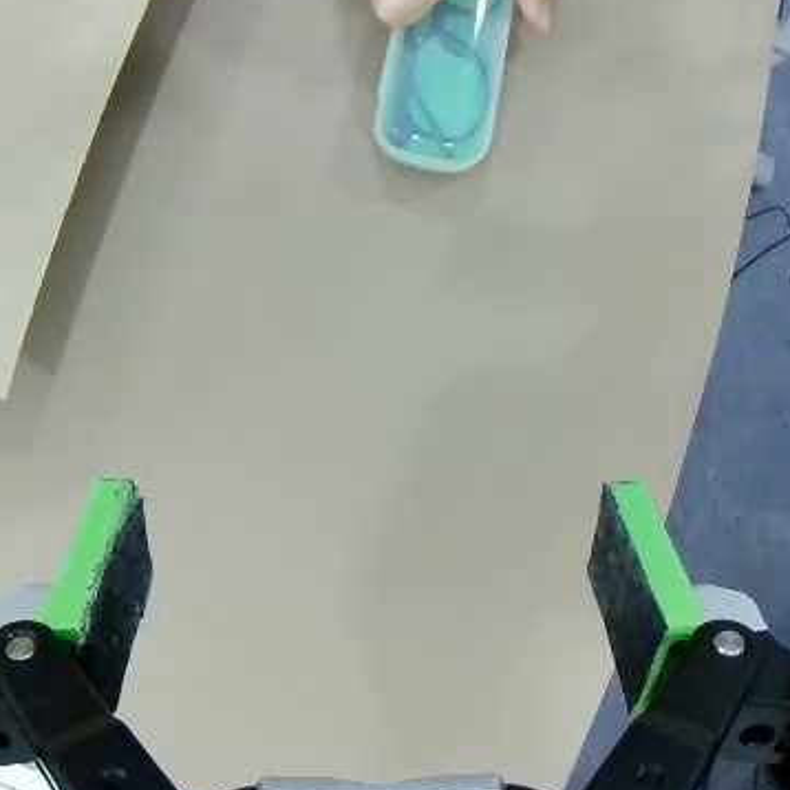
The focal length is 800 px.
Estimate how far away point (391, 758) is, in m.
0.399
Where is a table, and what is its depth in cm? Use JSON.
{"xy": [343, 376], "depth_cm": 41.1}
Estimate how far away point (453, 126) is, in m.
0.408
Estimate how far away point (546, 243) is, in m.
0.425
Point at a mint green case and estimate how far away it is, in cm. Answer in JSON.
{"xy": [449, 89], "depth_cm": 40.9}
